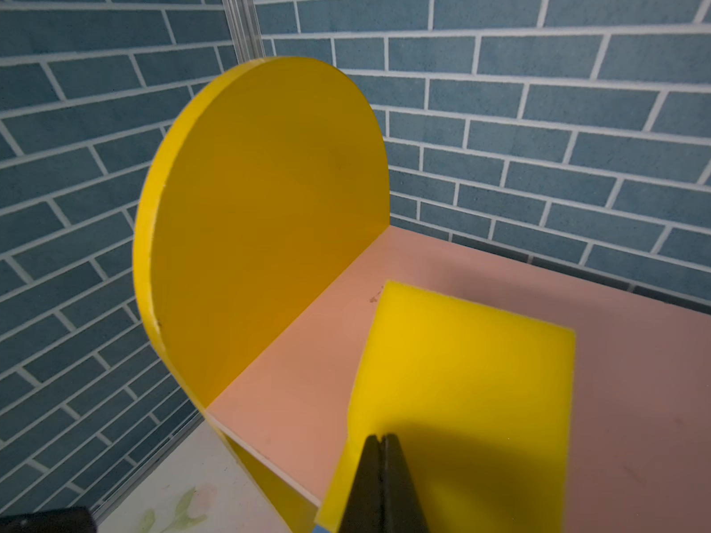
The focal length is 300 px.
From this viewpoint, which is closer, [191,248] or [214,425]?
[191,248]

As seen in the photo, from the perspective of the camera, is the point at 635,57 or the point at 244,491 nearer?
the point at 635,57

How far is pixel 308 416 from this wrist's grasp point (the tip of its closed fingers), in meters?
0.067

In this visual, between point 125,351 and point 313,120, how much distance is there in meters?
0.520

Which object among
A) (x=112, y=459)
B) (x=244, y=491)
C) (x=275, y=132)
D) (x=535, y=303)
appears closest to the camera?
(x=275, y=132)

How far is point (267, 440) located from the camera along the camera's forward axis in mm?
143

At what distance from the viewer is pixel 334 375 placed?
16.7cm

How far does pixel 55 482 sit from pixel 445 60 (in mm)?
790

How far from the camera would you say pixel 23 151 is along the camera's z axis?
366 mm

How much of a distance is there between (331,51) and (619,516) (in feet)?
1.808

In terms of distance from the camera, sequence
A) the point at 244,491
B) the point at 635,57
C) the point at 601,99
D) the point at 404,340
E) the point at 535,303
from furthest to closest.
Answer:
the point at 244,491 > the point at 601,99 > the point at 635,57 > the point at 535,303 > the point at 404,340

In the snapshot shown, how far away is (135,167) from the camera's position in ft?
1.488

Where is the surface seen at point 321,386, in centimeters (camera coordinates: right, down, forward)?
(-1.7, 6.1, 16.3)

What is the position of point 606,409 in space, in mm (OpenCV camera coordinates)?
(126, 67, 138)

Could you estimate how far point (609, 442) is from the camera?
12.7cm

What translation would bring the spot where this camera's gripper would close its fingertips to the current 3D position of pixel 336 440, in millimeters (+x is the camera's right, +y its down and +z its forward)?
(-15, 23, 48)

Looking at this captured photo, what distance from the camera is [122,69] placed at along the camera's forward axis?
16.46 inches

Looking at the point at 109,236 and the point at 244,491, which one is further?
the point at 244,491

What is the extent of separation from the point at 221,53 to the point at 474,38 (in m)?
0.398

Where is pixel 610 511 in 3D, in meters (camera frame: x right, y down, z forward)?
(0.102, 0.091, 0.108)

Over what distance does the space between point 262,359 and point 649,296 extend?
1.555 ft

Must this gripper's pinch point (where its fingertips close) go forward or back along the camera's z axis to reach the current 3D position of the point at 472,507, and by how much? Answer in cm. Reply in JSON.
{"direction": "back", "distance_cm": 1.7}

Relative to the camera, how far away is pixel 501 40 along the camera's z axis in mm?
335

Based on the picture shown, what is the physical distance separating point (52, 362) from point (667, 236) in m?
0.795

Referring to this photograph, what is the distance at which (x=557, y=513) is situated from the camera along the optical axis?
0.072 metres

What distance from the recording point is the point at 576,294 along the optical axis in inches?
7.91

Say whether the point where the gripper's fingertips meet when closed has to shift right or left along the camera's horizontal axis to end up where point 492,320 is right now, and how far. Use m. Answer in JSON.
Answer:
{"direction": "right", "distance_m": 0.041}
